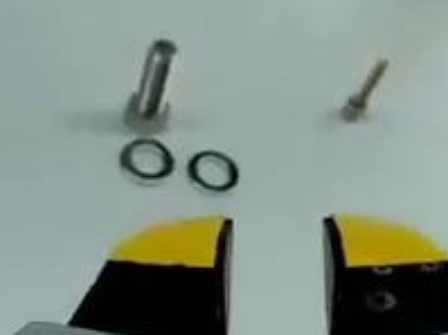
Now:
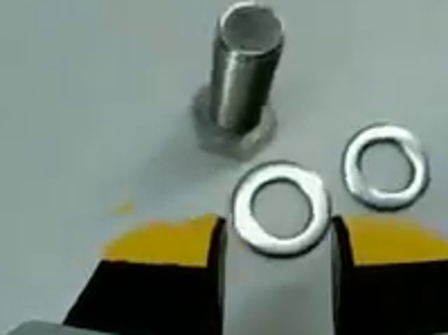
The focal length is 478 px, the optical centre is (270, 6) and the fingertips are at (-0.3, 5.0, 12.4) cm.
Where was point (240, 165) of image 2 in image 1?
[138, 135]
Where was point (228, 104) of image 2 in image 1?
[145, 97]
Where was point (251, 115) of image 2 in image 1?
[153, 107]
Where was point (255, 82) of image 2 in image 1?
[157, 81]
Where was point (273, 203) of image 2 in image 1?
[146, 157]
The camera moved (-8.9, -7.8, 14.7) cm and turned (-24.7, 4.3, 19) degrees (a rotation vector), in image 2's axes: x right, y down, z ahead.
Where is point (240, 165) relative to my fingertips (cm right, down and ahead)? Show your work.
Same point in image 1: (138, 135)
Lens distortion: noticeable, but triangulation still works here
With the camera's turn undone = (138, 135) rotated by (24.7, -4.3, -19) degrees = (120, -29)
Shift in y = -29 − 165 = -194 px
Pixels from centre = -29 − 6 = -35 px
Depth = (focal length × move down − pixels from centre × move ahead) ÷ shift = (478 × (-7.8) − (-35) × 14.7) ÷ (-194) = (-3728.4 − (-514.5)) ÷ (-194) = -3213.9 ÷ (-194) = 16.6 cm
Right of the camera ≈ -1.1 cm
Down from the camera ≈ 5.8 cm
From the fingertips = (right, down, depth) − fingertips = (-1.1, 5.8, 16.6) − (-0.3, 5.0, 12.4) = (-0.8, 0.8, 4.2) cm
Between the fingers? no
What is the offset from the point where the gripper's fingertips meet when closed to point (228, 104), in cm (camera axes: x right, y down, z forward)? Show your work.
Same point in image 1: (145, 97)
Lens distortion: small
With the camera's turn undone = (145, 97) rotated by (24.7, -4.3, -19) degrees = (110, -66)
Shift in y = -66 − 104 = -170 px
Pixels from centre = -66 − 6 = -72 px
Depth = (focal length × move down − pixels from centre × move ahead) ÷ shift = (478 × (-7.8) − (-72) × 14.7) ÷ (-170) = (-3728.4 − (-1058.4)) ÷ (-170) = -2670 ÷ (-170) = 15.7 cm
Right of the camera = (x − centre x) × depth ÷ focal length = (228 − 270) × 15.7 ÷ 478 = -1.4 cm
Down from the camera = (y − centre y) × depth ÷ focal length = (104 − 6) × 15.7 ÷ 478 = 3.2 cm
From the fingertips = (right, down, depth) − fingertips = (-1.4, 3.2, 15.7) − (-0.3, 5.0, 12.4) = (-1.1, -1.8, 3.3) cm
Between the fingers? no
